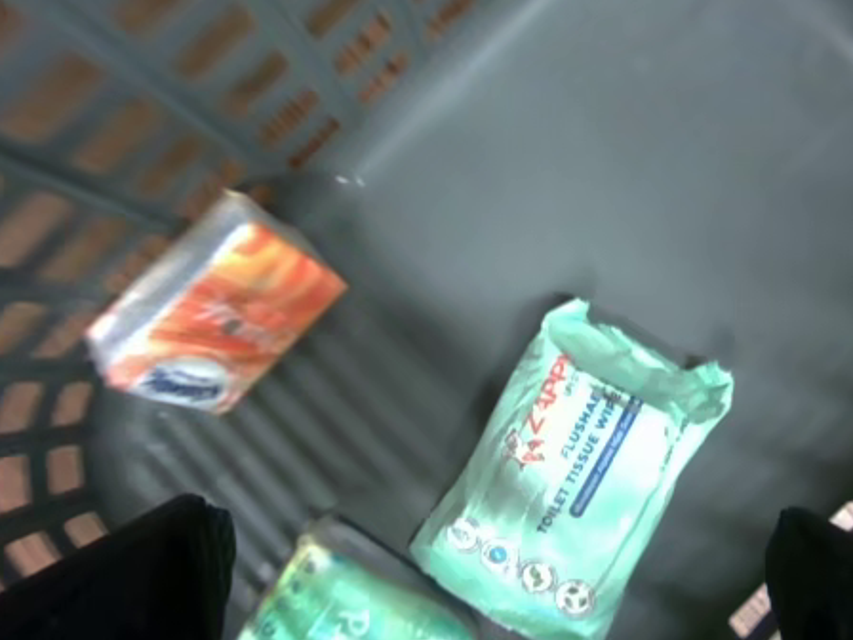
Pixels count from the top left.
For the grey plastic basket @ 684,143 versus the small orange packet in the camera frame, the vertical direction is up.
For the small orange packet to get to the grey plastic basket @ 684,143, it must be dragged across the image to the right.
